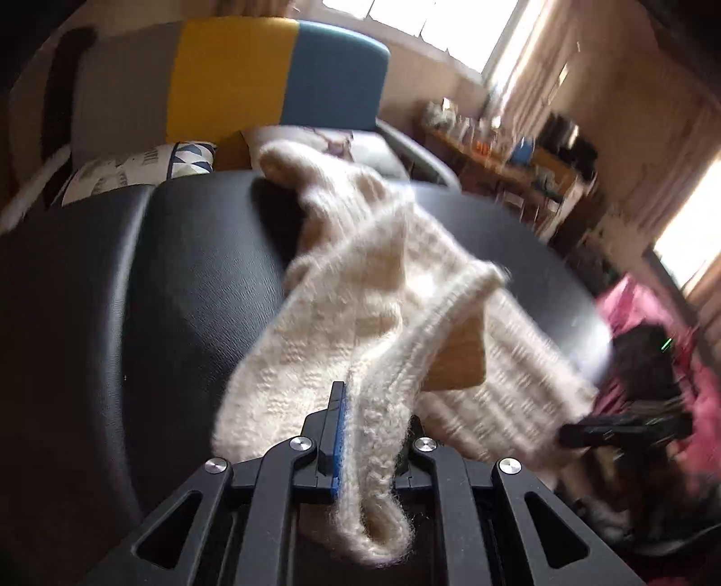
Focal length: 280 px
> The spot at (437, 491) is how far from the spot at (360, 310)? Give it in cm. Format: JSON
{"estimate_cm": 11.5}
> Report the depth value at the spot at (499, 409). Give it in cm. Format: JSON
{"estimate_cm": 17.7}
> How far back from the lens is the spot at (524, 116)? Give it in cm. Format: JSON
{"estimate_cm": 112.6}
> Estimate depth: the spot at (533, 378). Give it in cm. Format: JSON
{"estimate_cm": 18.2}
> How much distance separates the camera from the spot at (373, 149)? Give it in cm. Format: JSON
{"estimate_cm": 77.6}
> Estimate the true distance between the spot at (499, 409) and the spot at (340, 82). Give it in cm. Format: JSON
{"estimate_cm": 103.9}
